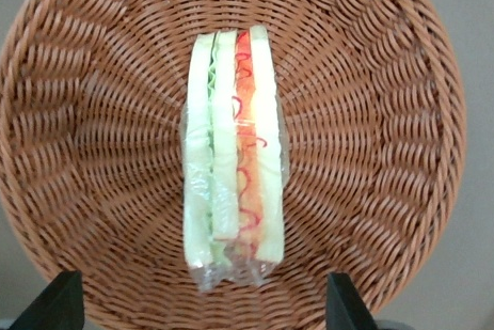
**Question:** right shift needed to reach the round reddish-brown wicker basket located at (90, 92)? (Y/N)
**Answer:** N.

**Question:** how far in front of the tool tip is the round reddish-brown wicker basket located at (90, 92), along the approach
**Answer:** About 14.0 centimetres.

